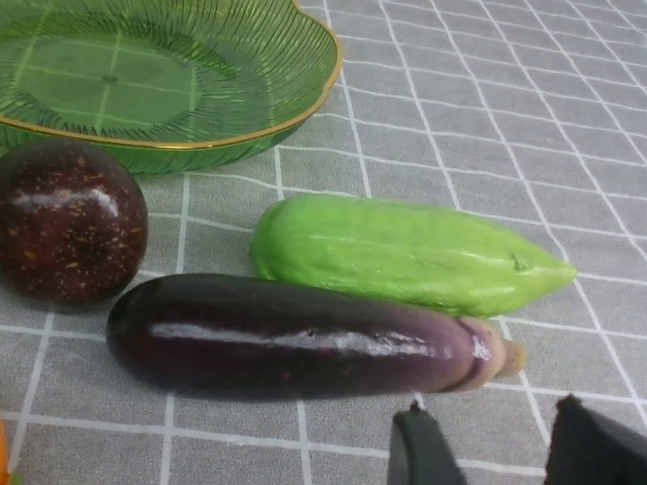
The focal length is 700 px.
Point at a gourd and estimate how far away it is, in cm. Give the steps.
Position in the image: (399, 252)
Edges: (257, 224), (567, 284)
Span in the image = sqrt((567 - 257)^2 + (284 - 224)^2) = 316 px
True span: about 13.2 cm
Depth = focal length * true span / span in the image = 700 * 13.2 / 316 = 29.2 cm
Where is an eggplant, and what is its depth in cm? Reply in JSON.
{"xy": [282, 338], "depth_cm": 24.0}
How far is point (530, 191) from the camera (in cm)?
39.6
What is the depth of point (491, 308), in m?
0.288
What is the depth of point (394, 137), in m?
0.416
